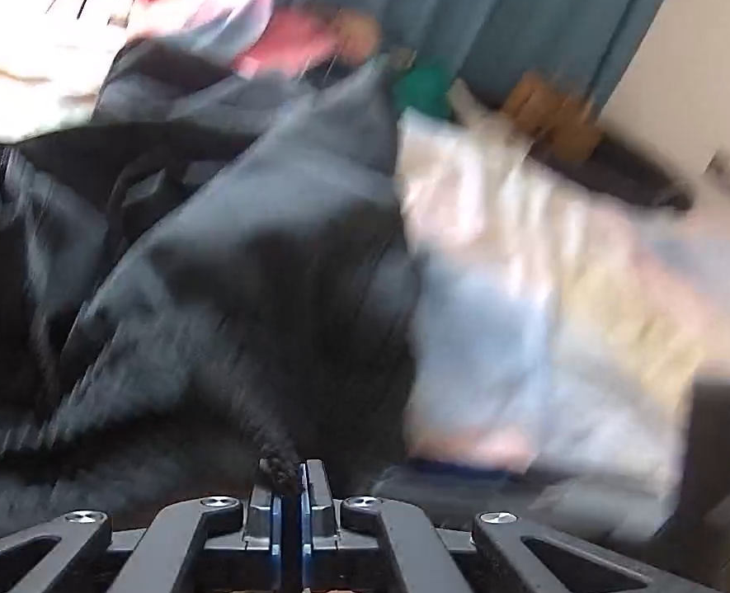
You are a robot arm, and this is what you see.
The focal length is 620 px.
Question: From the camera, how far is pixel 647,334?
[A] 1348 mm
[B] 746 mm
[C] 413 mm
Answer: [B] 746 mm

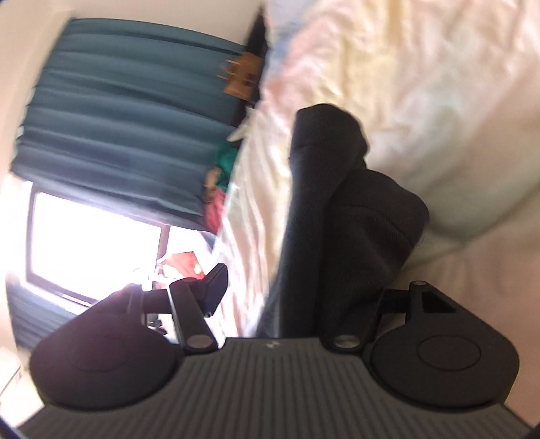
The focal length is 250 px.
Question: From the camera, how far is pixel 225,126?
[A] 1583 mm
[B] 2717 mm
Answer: [A] 1583 mm

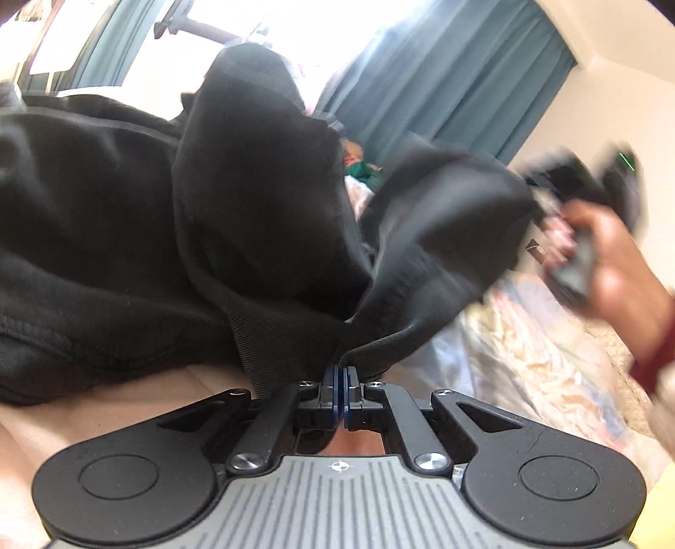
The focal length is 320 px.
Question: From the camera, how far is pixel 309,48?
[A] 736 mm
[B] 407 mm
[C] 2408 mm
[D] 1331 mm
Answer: [D] 1331 mm

